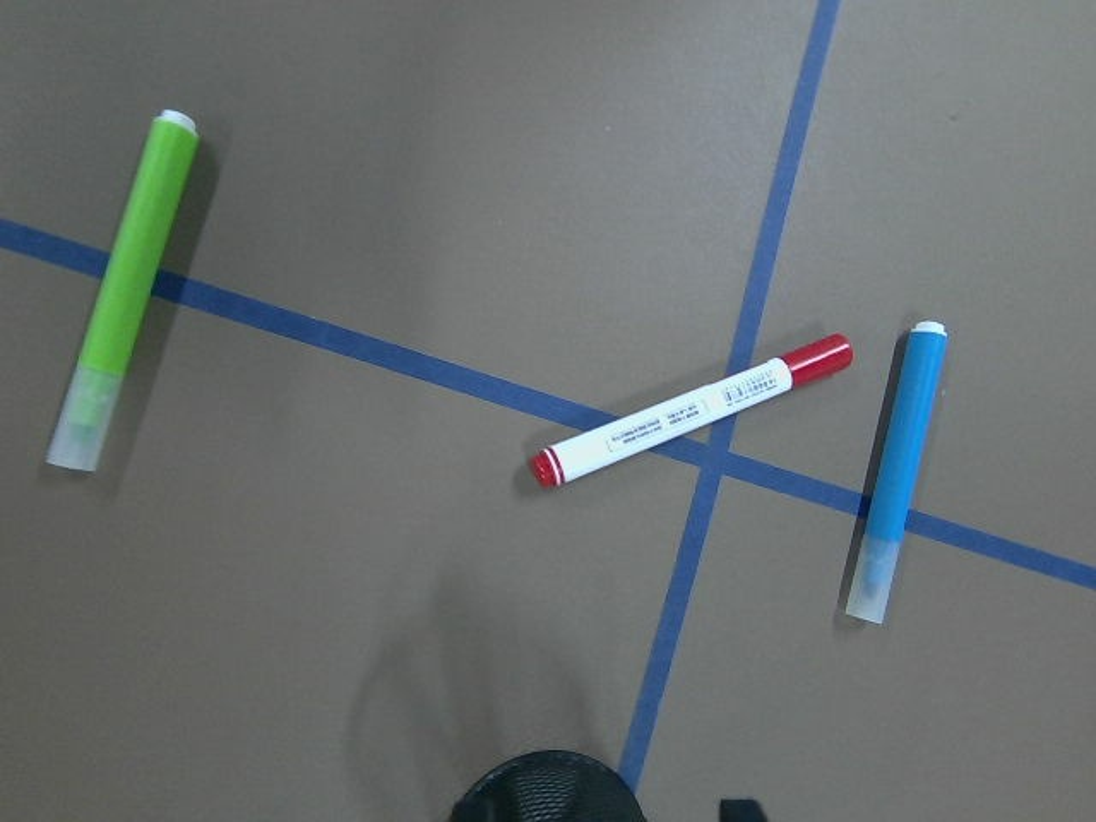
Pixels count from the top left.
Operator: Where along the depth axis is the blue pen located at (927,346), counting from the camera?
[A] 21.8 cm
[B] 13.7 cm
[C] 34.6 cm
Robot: [C] 34.6 cm
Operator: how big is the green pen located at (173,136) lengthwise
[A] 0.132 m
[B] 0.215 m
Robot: [A] 0.132 m
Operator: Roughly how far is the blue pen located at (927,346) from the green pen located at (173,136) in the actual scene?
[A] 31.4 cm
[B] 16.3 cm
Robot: [A] 31.4 cm
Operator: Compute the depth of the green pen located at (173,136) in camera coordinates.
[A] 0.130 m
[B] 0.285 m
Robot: [B] 0.285 m
